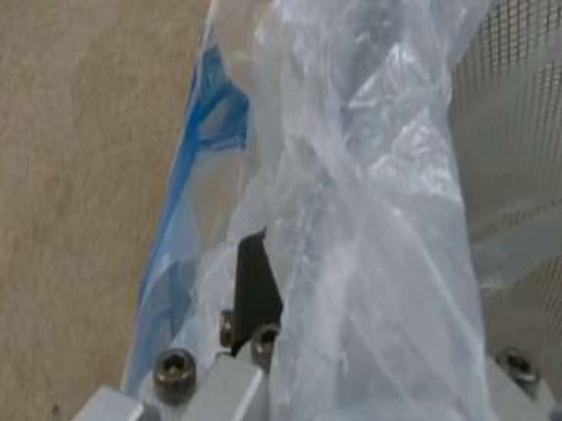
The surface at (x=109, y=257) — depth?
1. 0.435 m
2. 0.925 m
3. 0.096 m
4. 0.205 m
1
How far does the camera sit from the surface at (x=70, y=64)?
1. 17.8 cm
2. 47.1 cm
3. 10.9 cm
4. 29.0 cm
2
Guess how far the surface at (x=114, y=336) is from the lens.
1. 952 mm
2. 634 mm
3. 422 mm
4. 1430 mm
3
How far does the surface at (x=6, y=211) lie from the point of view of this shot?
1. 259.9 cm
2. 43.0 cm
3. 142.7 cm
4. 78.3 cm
2
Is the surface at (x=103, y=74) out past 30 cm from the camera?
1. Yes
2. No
1
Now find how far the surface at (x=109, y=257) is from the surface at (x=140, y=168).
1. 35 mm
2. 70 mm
2
